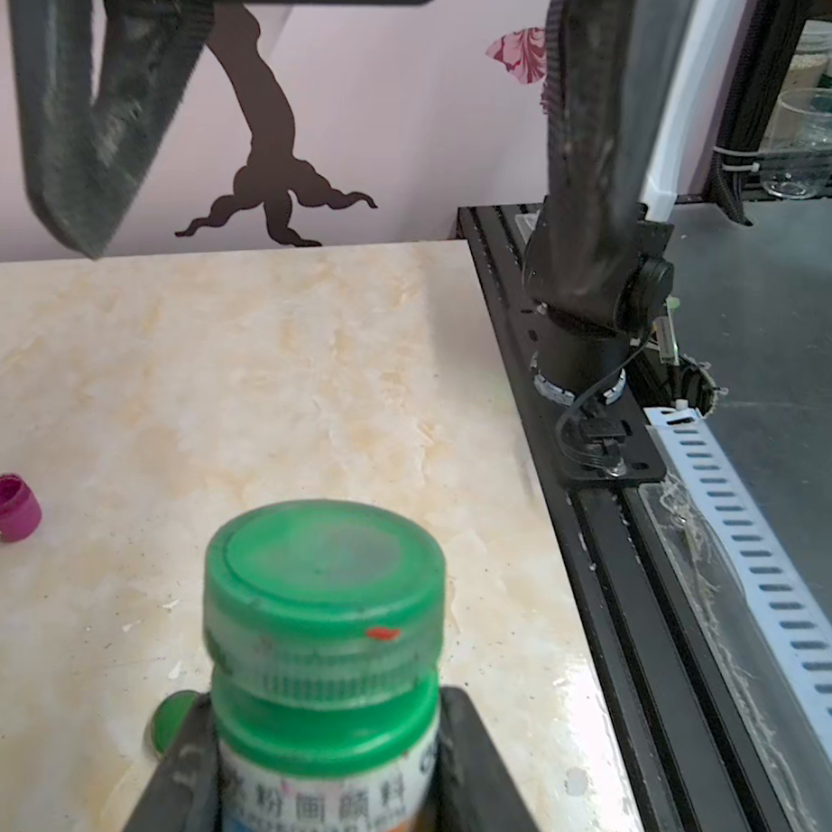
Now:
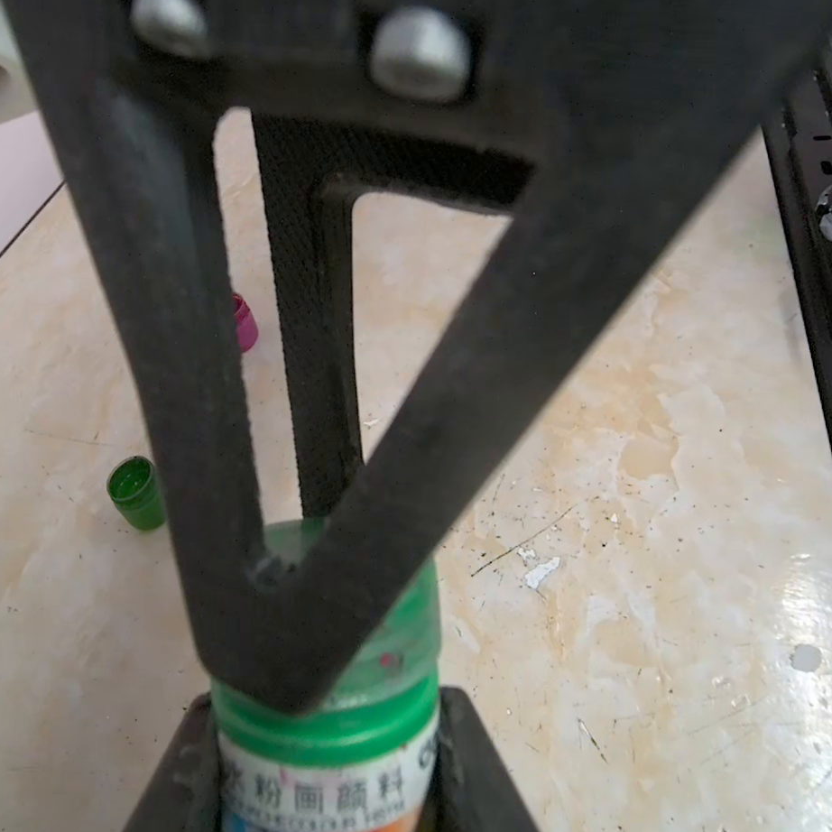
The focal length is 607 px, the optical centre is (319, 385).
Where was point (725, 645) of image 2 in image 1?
hidden
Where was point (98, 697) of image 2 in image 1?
out of view
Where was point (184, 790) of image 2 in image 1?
on the gripper
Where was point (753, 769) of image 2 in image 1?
out of view
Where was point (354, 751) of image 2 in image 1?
moved
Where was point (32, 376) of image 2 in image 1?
out of view
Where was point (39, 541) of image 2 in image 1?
out of view
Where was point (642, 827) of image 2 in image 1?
out of view
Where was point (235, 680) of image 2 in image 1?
on the gripper
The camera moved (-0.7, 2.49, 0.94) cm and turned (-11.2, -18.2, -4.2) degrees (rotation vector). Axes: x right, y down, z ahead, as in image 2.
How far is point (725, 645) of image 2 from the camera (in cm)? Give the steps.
In image 1: hidden, so can't triangulate
Estimated depth ≈ 26.8 cm
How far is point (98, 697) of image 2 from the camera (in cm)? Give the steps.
In image 1: out of view, so can't triangulate
Estimated depth ≈ 32.2 cm
